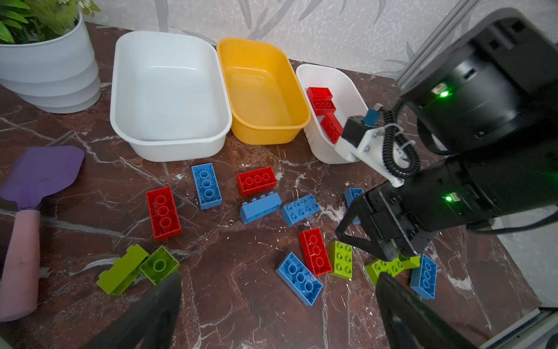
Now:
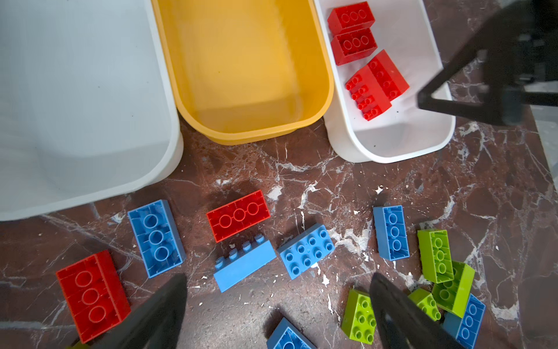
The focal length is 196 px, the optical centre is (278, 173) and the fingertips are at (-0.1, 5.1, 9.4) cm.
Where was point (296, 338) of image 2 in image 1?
[297, 263]
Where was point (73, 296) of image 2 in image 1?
[153, 208]
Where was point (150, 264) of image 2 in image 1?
[202, 197]
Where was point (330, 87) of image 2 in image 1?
[309, 113]
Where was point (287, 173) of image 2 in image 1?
[285, 166]
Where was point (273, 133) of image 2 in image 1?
[279, 129]
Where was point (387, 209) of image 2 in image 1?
[352, 189]
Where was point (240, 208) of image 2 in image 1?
[258, 175]
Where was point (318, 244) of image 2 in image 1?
[308, 202]
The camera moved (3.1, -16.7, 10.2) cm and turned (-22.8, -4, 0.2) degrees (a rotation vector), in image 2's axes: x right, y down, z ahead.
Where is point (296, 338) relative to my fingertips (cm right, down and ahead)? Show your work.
Match in image 1: (297, 263)
Lens distortion: small
With the camera's turn undone = (297, 263) rotated by (22.8, 4, -0.2) degrees = (309, 180)
Shift in y = 180 - 338 = -158 px
Pixels from centre = 180 - 173 = 7 px
Depth = (focal length × move down - pixels from centre × move ahead) / shift = (196 × (-16.7) - 7 × 10.2) / (-158) = (-3273.2 - 71.4) / (-158) = -3344.6 / (-158) = 21.2 cm
Right of the camera ≈ 2.0 cm
Down from the camera ≈ 16.7 cm
Offset = (right, down, depth) - fingertips = (2.0, 16.7, 21.2) - (-0.1, 5.1, 9.4) = (2.1, 11.6, 11.8) cm
Would the fingertips close on that exact spot? no
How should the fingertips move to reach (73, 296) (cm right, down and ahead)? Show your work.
Match in image 1: (153, 208)
Lens distortion: small
With the camera's turn undone = (153, 208) rotated by (22.8, 4, -0.2) degrees = (171, 129)
Shift in y = 129 - 296 = -167 px
Pixels from centre = 129 - 173 = -44 px
Depth = (focal length × move down - pixels from centre × move ahead) / shift = (196 × (-16.7) - (-44) × 10.2) / (-167) = (-3273.2 - (-448.8)) / (-167) = -2824.4 / (-167) = 16.9 cm
Right of the camera ≈ -17.7 cm
Down from the camera ≈ 9.9 cm
Offset = (right, down, depth) - fingertips = (-17.7, 9.9, 16.9) - (-0.1, 5.1, 9.4) = (-17.6, 4.8, 7.5) cm
Would the fingertips close on that exact spot? no
